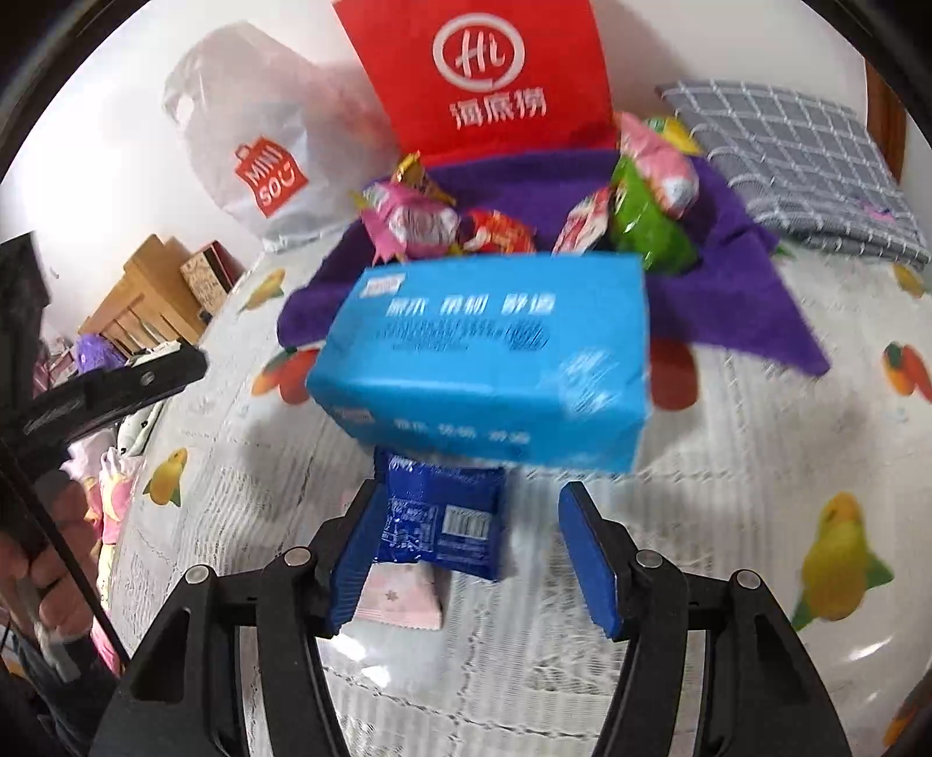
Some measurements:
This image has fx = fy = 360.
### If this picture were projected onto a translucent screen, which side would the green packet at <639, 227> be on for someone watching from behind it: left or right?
Left.

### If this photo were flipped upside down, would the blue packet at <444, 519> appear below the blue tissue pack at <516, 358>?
No.

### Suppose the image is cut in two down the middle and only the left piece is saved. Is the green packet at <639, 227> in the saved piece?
No.

